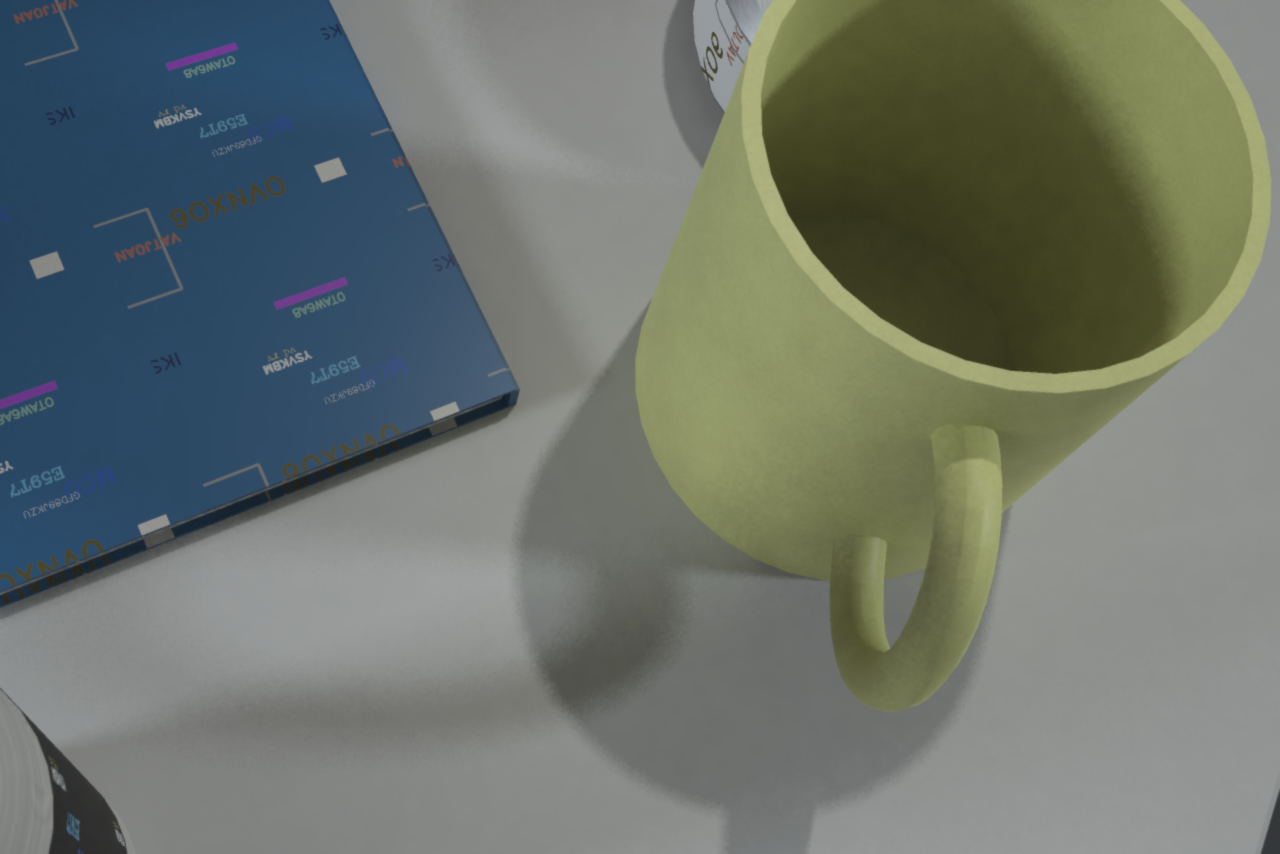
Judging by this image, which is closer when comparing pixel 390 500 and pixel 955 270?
pixel 390 500

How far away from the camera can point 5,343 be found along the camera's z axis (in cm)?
31.0

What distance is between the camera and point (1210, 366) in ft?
1.19

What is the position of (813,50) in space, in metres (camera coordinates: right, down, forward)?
(0.030, -0.066, 0.287)

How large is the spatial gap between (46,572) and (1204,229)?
0.690 ft

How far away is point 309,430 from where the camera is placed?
31.3 cm

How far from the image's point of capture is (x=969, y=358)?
0.35m

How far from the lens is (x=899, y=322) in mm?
348

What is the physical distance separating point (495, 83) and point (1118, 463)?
158 mm

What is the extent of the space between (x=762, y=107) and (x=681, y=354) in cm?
4.6

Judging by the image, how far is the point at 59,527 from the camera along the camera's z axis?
29.9cm

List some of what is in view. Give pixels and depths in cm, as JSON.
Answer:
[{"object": "mug", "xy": [963, 241], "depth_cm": 34.7}]

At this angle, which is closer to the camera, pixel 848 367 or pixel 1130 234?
pixel 848 367

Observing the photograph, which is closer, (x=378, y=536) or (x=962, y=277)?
(x=378, y=536)

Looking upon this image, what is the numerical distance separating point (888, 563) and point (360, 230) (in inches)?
4.90

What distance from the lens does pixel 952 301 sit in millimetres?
352

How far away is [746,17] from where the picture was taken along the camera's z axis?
0.34 m

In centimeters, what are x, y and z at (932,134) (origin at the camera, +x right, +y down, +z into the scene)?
(5.8, -5.8, 32.3)
